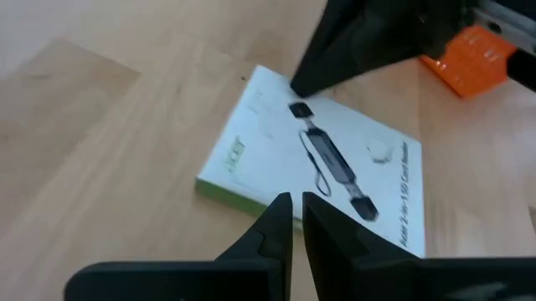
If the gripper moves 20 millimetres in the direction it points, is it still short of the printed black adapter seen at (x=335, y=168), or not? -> Yes.
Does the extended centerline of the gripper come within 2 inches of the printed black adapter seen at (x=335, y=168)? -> Yes.
